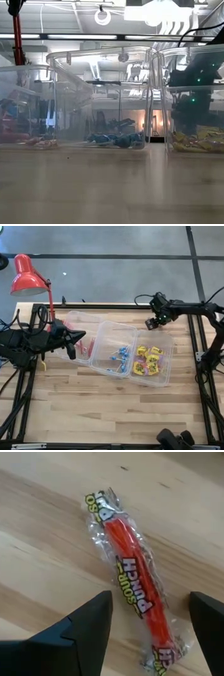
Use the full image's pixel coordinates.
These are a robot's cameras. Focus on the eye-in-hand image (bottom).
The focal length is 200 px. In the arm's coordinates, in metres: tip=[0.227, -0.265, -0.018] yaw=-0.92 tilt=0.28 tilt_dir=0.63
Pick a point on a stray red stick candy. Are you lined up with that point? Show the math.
Stray red stick candy: pixel (137, 586)
Going straight down, the gripper lands at: (154, 598)
Offset right in the picture ≈ -0.009 m
Offset up in the picture ≈ 0.009 m
Picture right, in the arm's axes = (cos(yaw), sin(yaw)) = (cos(-0.92), sin(-0.92)) = (0.606, -0.796)
Picture up, in the arm's axes = (-sin(yaw), cos(yaw)) = (0.796, 0.606)
Move = offset right × picture right + offset up × picture up = -0.009 × (0.606, -0.796) + 0.009 × (0.796, 0.606) = (0.002, 0.013) m
New position = tip + move = (0.227, -0.265) + (0.002, 0.013) = (0.229, -0.252) m
Length of the move = √(0.002² + 0.013²) = 0.013 m
Lined up (within 0.02 m)? 0.013 < 0.02, so yes
